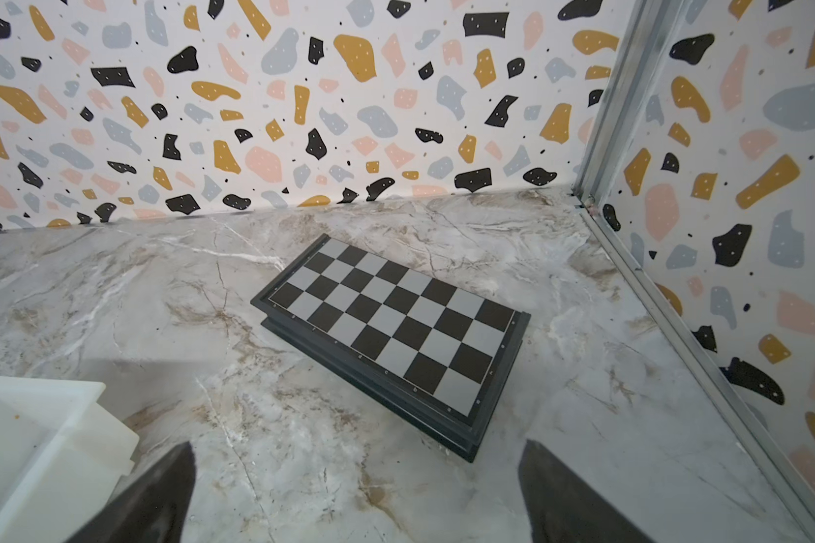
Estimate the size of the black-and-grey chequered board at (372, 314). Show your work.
True size: about 22.6 cm
Edges: (288, 277), (494, 369)
Size in the image = sqrt((494 - 288)^2 + (369 - 277)^2) = 226 px
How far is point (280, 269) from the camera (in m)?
0.44
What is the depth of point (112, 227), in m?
0.56
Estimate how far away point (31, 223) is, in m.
0.63
